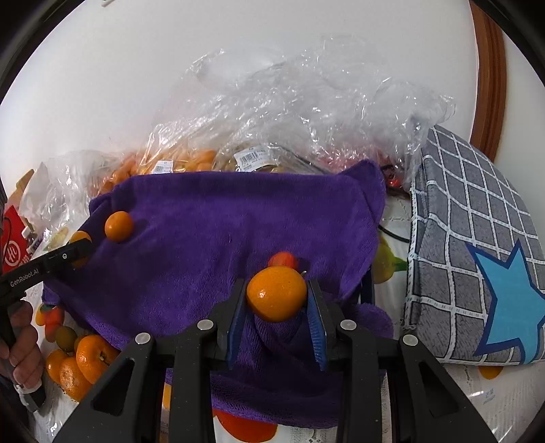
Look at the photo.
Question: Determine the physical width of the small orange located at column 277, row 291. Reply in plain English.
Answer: Looks like 31 mm.

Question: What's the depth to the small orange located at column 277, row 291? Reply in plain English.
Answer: Estimated at 102 mm.

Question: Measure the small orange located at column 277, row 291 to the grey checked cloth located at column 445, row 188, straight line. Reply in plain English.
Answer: They're about 210 mm apart.

